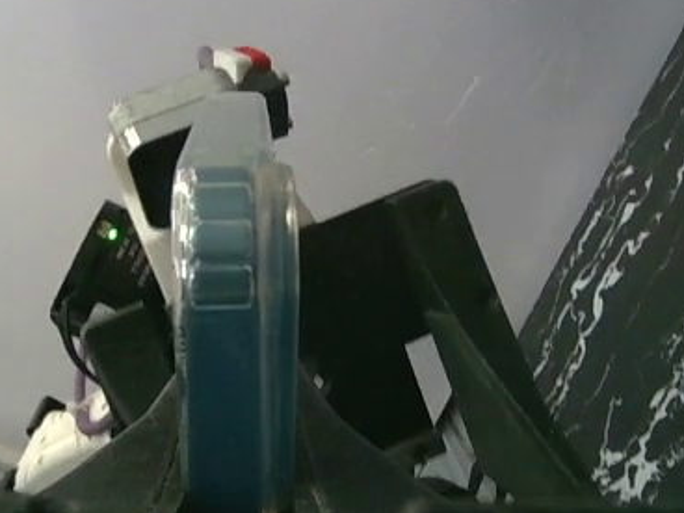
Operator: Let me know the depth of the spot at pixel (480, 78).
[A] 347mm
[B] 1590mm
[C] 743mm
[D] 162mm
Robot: C
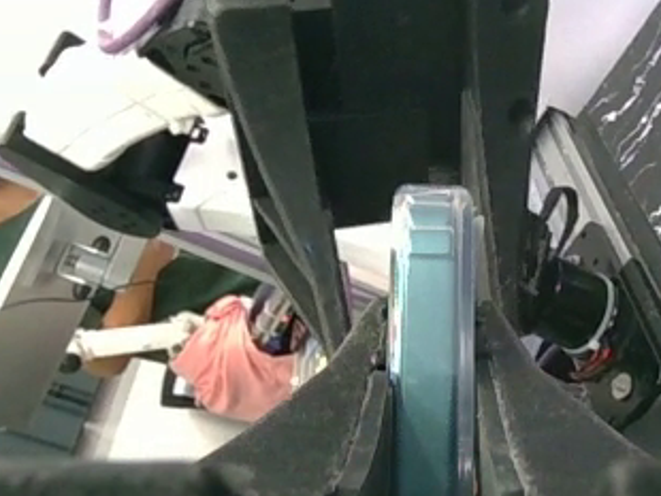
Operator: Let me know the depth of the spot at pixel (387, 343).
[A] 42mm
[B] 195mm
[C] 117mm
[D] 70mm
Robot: C
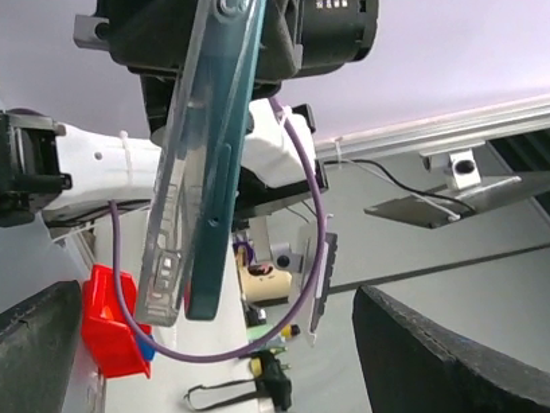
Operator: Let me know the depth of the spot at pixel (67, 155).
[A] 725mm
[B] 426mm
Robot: B
